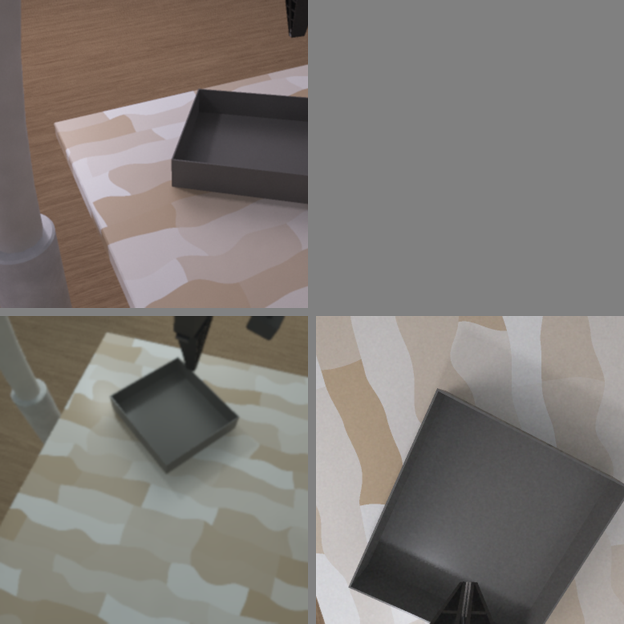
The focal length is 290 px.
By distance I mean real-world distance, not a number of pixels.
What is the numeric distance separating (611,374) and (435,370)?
0.605 ft

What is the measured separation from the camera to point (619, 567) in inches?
13.30

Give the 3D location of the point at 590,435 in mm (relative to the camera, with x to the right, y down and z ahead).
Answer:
(131, -38, 308)

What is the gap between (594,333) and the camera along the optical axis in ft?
0.938

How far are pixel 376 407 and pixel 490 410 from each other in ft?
0.406

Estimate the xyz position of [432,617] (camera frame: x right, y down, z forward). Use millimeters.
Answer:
(-42, 165, 329)

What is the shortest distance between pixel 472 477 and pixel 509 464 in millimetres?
44

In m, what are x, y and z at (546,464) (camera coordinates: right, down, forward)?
(0.085, -0.007, 0.316)

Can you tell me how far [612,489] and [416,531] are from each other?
0.739ft

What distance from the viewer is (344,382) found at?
31.9 cm

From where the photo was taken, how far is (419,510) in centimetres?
34.0

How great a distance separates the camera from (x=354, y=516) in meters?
0.352

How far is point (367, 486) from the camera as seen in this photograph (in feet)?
1.125

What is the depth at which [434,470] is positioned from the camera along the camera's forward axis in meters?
0.328

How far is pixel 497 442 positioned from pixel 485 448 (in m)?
0.014

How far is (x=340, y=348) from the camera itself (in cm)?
31.2

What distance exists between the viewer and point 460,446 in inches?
12.60

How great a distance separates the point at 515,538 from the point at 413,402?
192mm
